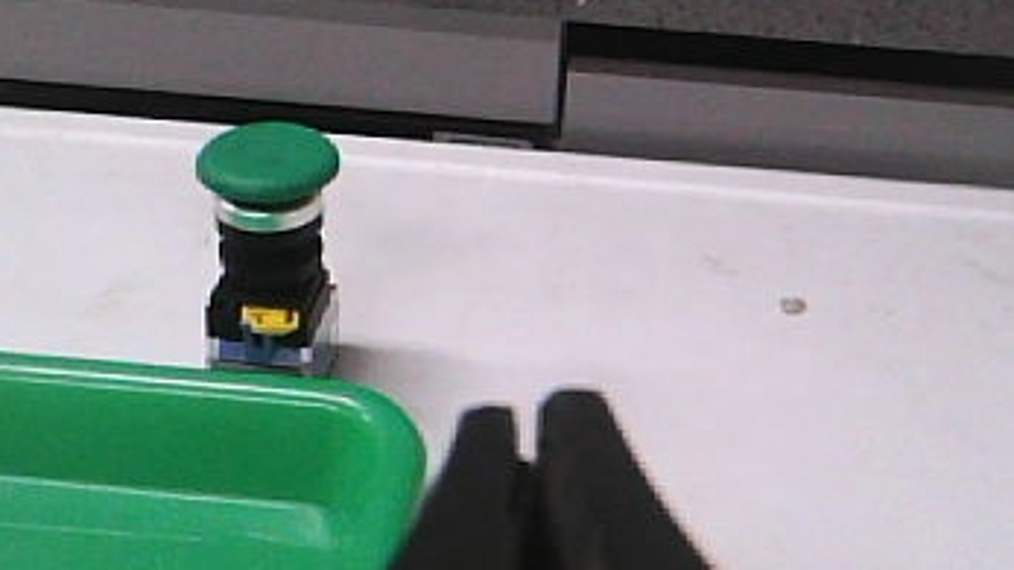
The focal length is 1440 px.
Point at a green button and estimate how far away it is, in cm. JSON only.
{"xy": [273, 162], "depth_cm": 38.2}
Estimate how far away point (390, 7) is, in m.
0.54
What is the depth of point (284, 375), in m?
0.39
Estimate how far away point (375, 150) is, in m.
0.55
